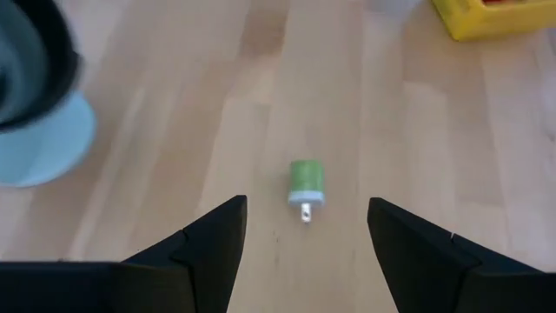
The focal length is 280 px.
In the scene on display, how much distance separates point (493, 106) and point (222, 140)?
294 millimetres

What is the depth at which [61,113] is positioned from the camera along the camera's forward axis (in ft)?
0.857

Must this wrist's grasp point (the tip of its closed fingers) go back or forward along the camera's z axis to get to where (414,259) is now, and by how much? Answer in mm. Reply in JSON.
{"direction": "back", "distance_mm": 35}

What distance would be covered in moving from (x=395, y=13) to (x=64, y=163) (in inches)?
15.62

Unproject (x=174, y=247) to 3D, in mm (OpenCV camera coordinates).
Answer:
(-25, 20, 65)

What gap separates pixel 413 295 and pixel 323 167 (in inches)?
7.61

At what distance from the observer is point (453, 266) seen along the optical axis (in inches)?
2.35

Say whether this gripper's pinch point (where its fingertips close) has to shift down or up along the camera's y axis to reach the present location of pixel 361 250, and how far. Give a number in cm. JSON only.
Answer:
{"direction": "down", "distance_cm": 5.9}

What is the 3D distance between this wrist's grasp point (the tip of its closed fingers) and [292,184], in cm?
12.3

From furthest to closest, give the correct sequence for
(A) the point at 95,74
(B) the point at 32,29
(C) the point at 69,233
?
(A) the point at 95,74, (C) the point at 69,233, (B) the point at 32,29

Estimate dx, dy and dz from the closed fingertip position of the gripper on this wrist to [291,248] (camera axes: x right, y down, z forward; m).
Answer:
(-0.001, 0.056, 0.128)

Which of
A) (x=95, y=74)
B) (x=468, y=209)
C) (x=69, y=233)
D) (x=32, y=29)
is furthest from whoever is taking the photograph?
(x=95, y=74)

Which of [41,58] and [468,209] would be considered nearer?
[41,58]

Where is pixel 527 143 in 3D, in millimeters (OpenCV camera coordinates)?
(258, -17, 290)

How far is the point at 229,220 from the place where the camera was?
0.272 ft

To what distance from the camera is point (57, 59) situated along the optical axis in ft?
0.585

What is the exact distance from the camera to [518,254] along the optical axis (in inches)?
9.70

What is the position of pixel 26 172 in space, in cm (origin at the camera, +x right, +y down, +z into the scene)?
(-21.7, 1.1, 23.7)

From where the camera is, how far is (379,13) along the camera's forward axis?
0.348m

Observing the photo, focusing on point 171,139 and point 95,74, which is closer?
point 171,139

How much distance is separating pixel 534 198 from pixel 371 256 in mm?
175

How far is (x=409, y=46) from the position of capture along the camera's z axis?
330 mm

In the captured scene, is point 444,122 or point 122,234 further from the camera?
point 444,122

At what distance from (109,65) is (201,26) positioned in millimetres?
108

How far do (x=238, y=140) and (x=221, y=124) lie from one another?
0.025m

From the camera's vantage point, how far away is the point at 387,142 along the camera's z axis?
0.281m

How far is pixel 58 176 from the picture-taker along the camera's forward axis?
247mm
